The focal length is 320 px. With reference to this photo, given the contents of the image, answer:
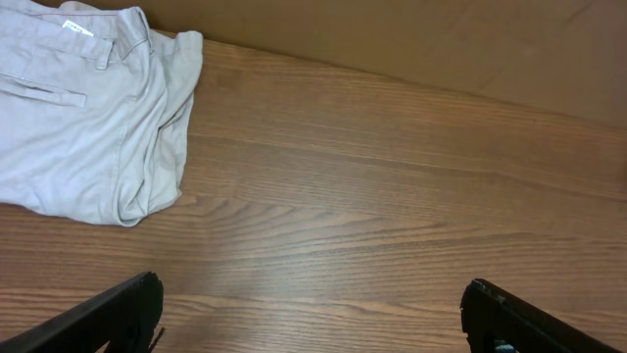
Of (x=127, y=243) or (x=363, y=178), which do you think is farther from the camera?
(x=363, y=178)

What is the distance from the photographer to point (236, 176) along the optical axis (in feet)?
1.46

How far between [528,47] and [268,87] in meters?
0.40

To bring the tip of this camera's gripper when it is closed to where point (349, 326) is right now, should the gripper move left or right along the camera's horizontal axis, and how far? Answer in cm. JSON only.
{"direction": "right", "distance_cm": 4.5}

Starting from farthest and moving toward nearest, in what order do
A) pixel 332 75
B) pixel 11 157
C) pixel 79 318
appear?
pixel 332 75 > pixel 11 157 > pixel 79 318

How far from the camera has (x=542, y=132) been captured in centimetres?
62.4

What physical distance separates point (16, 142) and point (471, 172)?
0.64m

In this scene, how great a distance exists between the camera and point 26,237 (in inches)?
14.19

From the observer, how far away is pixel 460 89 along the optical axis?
0.59 meters

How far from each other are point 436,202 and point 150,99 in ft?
1.45

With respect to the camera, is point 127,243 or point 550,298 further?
point 550,298

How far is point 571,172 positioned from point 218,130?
65.6 cm

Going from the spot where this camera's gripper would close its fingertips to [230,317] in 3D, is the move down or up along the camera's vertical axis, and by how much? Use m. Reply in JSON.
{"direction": "down", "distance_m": 0.137}

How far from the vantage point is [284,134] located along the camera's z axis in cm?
48.2

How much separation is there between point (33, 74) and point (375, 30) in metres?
0.45

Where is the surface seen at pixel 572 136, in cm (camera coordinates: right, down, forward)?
(52.4, -8.4, 64.2)

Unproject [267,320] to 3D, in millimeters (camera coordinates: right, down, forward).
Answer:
(-60, 178, 397)

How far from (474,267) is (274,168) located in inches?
13.54

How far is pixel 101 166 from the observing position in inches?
14.29

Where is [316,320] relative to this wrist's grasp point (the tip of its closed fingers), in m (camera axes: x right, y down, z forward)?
(0.002, 0.151, 0.316)

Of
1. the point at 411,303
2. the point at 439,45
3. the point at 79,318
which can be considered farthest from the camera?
the point at 439,45

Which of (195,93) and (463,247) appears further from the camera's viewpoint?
(463,247)

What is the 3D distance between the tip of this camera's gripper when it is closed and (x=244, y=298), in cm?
33.6

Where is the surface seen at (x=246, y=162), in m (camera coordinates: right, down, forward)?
(-0.099, -0.022, 0.454)

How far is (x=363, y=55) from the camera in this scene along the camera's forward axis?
51.8 centimetres

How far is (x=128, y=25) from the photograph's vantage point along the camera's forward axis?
0.39 m

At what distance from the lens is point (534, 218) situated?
553 mm
